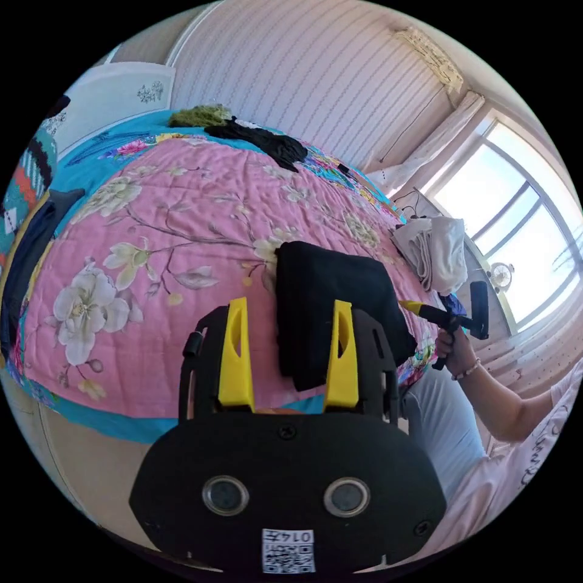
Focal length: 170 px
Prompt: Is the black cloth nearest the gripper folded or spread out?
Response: The black cloth nearest the gripper is folded.

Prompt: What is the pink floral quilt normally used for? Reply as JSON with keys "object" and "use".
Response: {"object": "pink floral quilt", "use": "keeping warm in bed"}

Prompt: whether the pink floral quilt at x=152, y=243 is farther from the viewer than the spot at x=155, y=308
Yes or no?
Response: yes

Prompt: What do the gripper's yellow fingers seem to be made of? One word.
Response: Plastic

